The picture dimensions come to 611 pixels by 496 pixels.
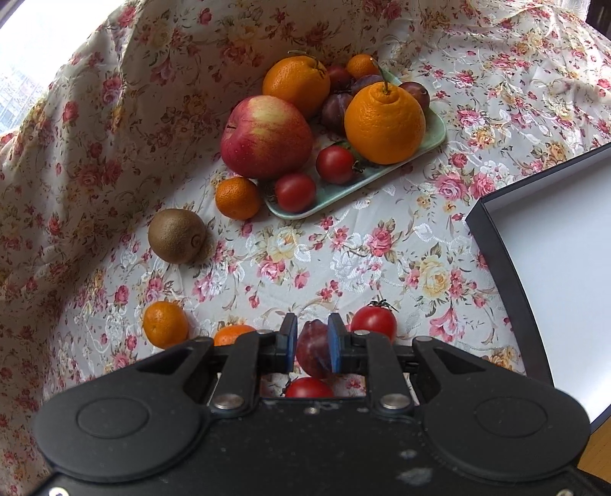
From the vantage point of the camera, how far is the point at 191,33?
18.8 cm

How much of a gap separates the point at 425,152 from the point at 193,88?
235 mm

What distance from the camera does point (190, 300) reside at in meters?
0.244

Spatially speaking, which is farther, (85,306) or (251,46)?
(85,306)

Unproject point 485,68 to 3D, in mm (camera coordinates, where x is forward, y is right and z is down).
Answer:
(261, 222, -234)

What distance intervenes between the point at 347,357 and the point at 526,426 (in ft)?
0.209

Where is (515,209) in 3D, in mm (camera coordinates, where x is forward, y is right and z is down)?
(200, 175, -36)

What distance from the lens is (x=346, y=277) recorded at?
0.724 ft

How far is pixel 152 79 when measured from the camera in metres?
0.202

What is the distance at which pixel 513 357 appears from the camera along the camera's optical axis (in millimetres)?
171

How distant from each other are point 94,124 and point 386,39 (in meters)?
0.339

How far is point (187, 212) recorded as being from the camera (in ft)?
0.778

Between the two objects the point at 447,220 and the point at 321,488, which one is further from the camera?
the point at 447,220

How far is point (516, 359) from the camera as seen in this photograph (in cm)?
17.0

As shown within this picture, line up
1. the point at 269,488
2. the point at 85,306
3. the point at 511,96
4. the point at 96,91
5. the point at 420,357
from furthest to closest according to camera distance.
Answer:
the point at 85,306
the point at 511,96
the point at 96,91
the point at 420,357
the point at 269,488

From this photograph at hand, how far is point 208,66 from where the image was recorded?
22.0 cm

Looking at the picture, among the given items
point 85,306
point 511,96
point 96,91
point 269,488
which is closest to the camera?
point 269,488

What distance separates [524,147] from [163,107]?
1.200ft

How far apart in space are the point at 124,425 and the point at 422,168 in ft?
0.867

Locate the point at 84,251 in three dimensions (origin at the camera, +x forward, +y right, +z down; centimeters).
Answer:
(29.1, -30.9, 0.1)

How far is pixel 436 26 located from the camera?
28.1 centimetres

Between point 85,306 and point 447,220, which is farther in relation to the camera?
point 85,306

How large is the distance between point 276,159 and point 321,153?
0.135 feet
